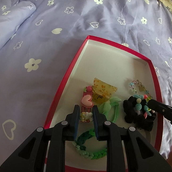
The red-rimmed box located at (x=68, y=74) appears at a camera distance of 133 mm.
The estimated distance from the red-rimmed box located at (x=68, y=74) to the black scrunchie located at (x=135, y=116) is 137 mm.
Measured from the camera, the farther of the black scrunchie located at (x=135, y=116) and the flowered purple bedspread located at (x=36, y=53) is the flowered purple bedspread.
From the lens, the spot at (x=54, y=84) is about 142 mm away.
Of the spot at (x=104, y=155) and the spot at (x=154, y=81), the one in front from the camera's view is the spot at (x=104, y=155).
